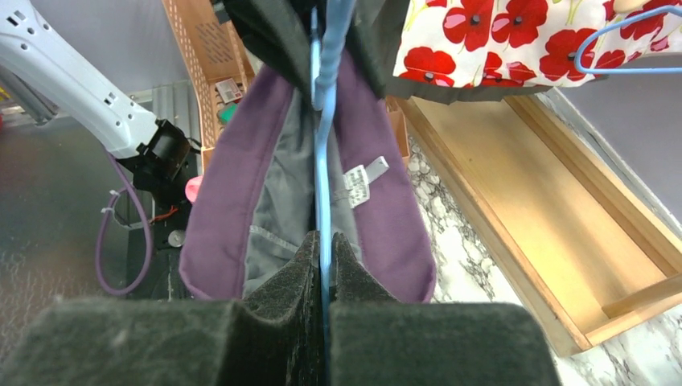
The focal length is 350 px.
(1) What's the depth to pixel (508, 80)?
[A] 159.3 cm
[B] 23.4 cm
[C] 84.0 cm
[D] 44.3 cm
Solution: D
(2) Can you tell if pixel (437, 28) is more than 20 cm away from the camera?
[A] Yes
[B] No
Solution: A
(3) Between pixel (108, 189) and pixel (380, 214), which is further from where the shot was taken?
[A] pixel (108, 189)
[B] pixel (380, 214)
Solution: A
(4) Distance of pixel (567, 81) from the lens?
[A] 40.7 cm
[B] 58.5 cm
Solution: A
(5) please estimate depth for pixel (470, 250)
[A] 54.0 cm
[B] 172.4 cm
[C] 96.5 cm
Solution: A
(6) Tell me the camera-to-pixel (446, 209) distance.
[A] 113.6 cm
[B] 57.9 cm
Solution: B
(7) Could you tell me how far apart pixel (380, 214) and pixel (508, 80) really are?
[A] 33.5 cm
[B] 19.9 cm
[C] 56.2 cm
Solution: A
